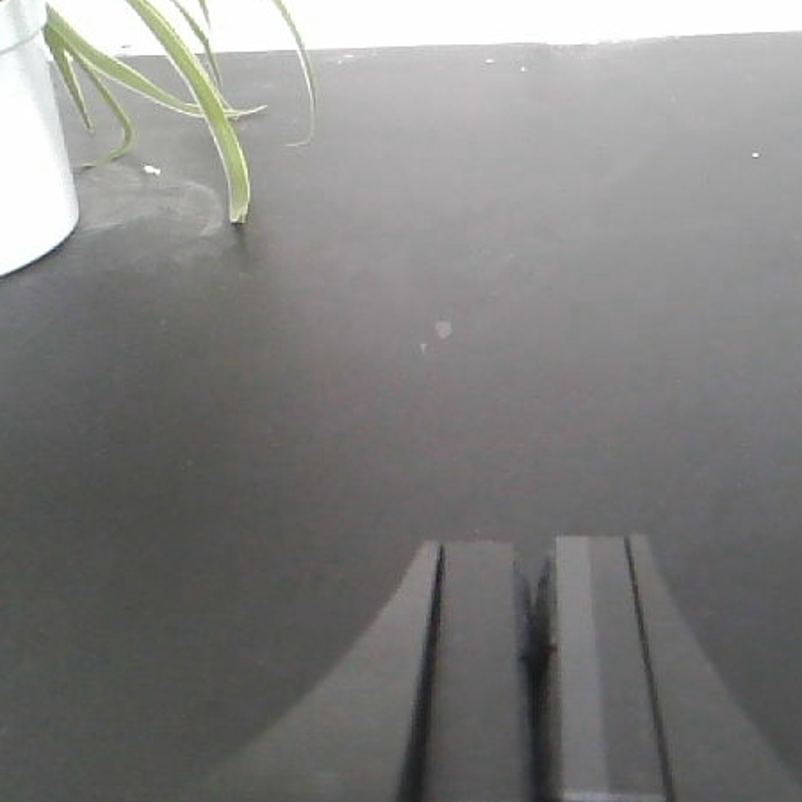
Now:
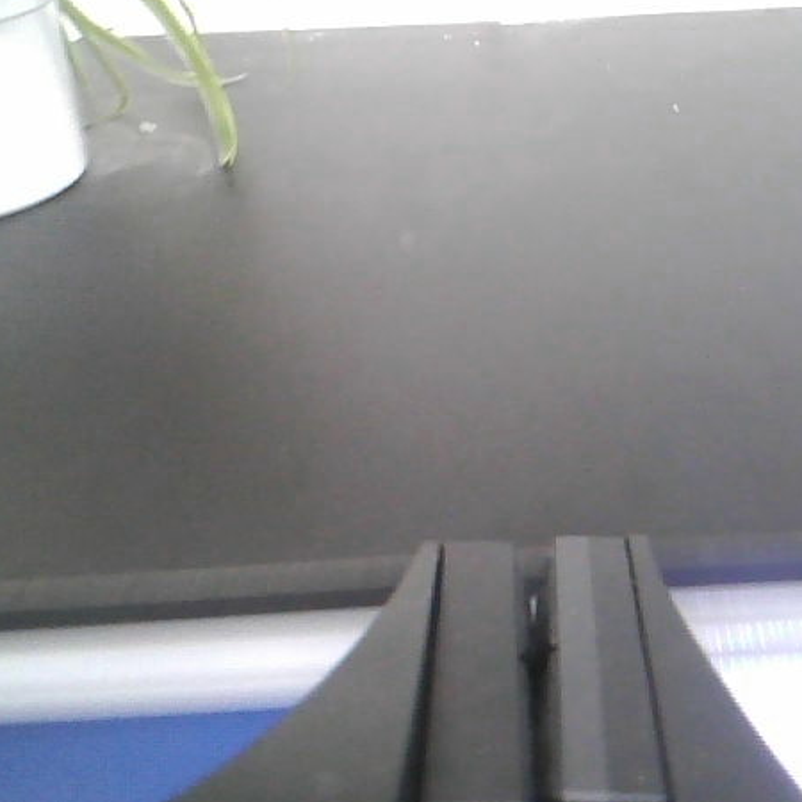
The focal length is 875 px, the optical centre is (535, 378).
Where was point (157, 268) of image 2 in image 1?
[149, 362]
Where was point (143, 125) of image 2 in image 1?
[147, 167]
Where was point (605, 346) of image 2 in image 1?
[697, 497]
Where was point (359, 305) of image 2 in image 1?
[387, 423]
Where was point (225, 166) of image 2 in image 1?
[236, 224]
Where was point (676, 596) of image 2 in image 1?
out of view
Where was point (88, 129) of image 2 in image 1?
[85, 172]
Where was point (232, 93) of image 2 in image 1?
[248, 129]
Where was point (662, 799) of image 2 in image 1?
on the gripper
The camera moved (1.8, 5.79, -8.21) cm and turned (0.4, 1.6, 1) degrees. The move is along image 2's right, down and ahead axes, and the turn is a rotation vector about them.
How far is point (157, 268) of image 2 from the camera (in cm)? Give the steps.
Same point in image 1: (149, 362)
Lens distortion: small
Without the rotation = (149, 362) rotated by (-0.4, -1.6, -1) degrees = (119, 375)
Shift in y = 375 - 268 = 107 px
Pixels from centre = 375 - 378 = -3 px
Depth = (focal length * move down - pixels from centre * move ahead) / shift = (875 * 5.79 - (-3) * (-8.21)) / 107 = (5066.25 - 24.63) / 107 = 5041.62 / 107 = 47.1 cm
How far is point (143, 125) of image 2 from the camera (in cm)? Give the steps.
Same point in image 1: (147, 167)
Lens distortion: small
Without the rotation = (147, 167) rotated by (-0.4, -1.6, -1) degrees = (114, 178)
Shift in y = 178 - 125 = 53 px
Pixels from centre = 178 - 378 = -200 px
Depth = (focal length * move down - pixels from centre * move ahead) / shift = (875 * 5.79 - (-200) * (-8.21)) / 53 = (5066.25 - 1642) / 53 = 3424.25 / 53 = 64.6 cm
